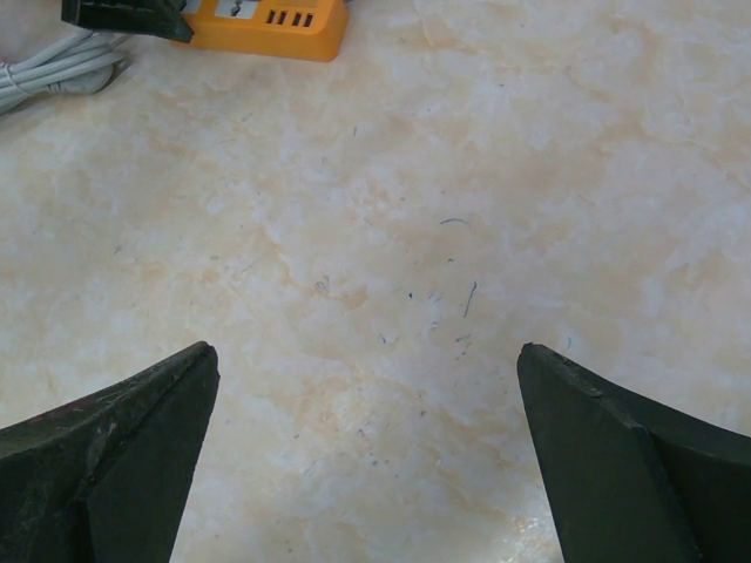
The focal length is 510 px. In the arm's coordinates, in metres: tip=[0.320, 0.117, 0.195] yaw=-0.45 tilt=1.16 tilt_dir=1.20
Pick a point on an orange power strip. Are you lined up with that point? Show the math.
Orange power strip: at (278, 28)
Going straight down, the gripper lands at: (424, 398)
Offset right in the image ≈ -0.100 m
Offset up in the image ≈ 0.267 m
Image right, in the arm's axes = (cos(yaw), sin(yaw)) = (cos(-0.45), sin(-0.45)) = (0.900, -0.435)
Image up, in the arm's axes = (-sin(yaw), cos(yaw)) = (0.435, 0.900)
Move = offset right × image right + offset up × image up = -0.100 × (0.900, -0.435) + 0.267 × (0.435, 0.900) = (0.026, 0.284) m
Goal = tip + move = (0.320, 0.117) + (0.026, 0.284) = (0.346, 0.401) m
Length of the move = √(0.026² + 0.284²) = 0.285 m
Lined up (within 0.02 m)? 0.285 ≥ 0.02, so no
